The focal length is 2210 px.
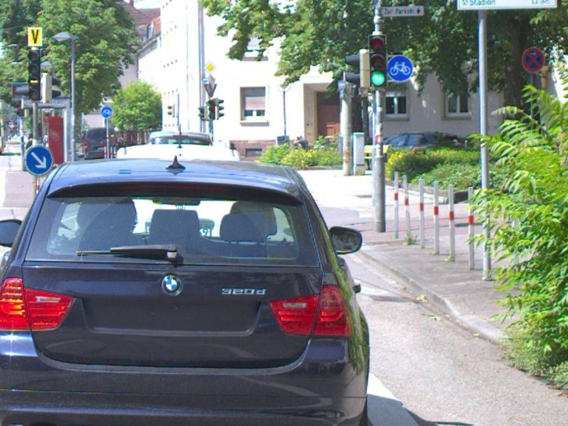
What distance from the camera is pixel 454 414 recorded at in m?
12.8

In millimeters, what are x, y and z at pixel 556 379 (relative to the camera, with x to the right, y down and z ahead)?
(1773, 1080, 14583)

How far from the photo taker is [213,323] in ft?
29.9

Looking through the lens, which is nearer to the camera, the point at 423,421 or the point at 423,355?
the point at 423,421

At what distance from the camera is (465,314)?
67.6ft

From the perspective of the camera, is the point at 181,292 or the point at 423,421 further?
the point at 423,421

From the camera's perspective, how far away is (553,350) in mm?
15097

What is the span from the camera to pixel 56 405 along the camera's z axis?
893 centimetres

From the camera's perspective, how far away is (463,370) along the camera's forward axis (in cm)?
1540

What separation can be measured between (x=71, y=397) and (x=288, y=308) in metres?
0.95

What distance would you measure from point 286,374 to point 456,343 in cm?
884

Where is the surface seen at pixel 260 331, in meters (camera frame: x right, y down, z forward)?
(-0.10, 0.48, 9.02)

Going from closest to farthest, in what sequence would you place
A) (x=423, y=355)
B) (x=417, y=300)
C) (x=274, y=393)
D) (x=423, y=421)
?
1. (x=274, y=393)
2. (x=423, y=421)
3. (x=423, y=355)
4. (x=417, y=300)

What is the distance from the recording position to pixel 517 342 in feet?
55.0

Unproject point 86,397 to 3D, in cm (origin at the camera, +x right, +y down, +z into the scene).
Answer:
(-79, 74, 889)

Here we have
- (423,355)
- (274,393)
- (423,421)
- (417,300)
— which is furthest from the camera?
(417,300)

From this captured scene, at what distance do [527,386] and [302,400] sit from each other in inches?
227

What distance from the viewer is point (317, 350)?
9.05 m

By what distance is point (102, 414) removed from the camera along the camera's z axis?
8.84 meters

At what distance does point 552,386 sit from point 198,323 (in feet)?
18.7

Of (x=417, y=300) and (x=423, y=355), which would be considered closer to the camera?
(x=423, y=355)

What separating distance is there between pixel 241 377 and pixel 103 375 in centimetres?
56

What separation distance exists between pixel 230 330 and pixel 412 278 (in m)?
16.2
